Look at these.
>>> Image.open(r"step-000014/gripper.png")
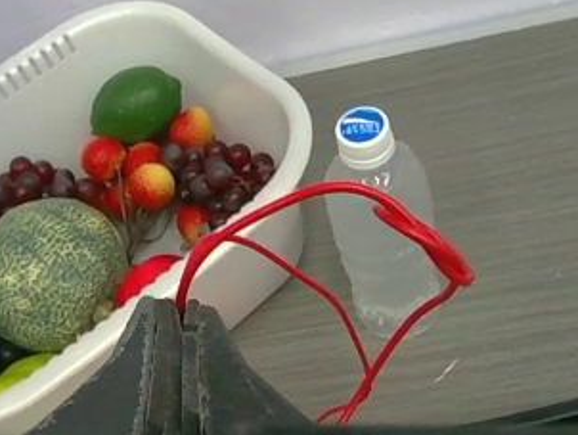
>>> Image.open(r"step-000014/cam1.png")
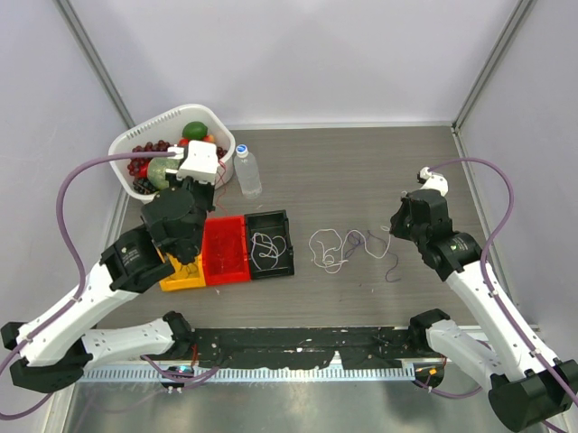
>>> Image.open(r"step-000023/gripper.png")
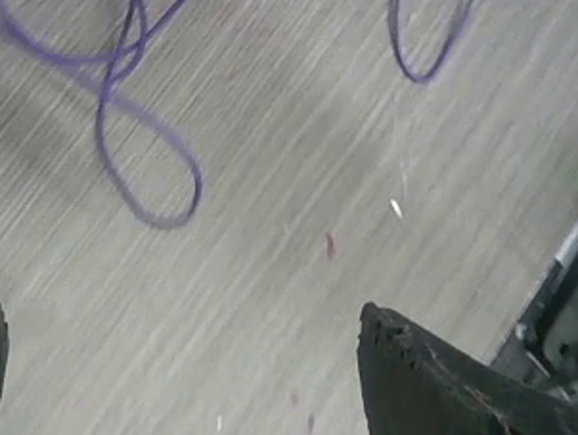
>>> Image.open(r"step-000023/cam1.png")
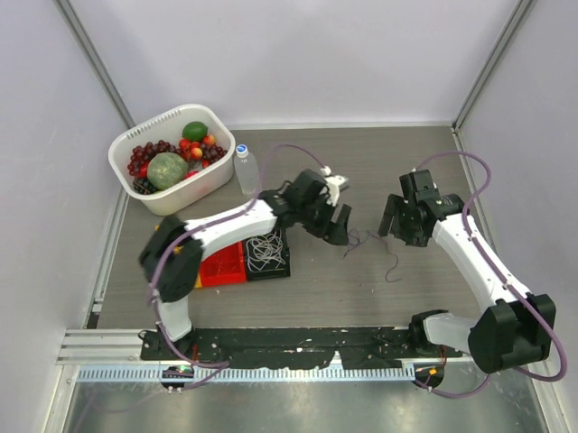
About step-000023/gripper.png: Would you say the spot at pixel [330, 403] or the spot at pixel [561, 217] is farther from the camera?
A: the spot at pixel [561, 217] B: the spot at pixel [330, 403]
A

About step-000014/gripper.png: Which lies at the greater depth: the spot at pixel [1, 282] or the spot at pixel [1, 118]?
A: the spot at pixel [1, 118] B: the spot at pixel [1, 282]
A

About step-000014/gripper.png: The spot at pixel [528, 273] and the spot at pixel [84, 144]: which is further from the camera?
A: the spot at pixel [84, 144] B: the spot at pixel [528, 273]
A

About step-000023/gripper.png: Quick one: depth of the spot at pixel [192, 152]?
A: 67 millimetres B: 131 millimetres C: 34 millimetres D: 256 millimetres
D

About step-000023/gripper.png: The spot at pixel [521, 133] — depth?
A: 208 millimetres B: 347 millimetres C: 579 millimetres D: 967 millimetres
B

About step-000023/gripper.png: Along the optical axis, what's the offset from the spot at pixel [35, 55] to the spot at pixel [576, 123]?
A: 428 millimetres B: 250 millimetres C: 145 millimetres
C

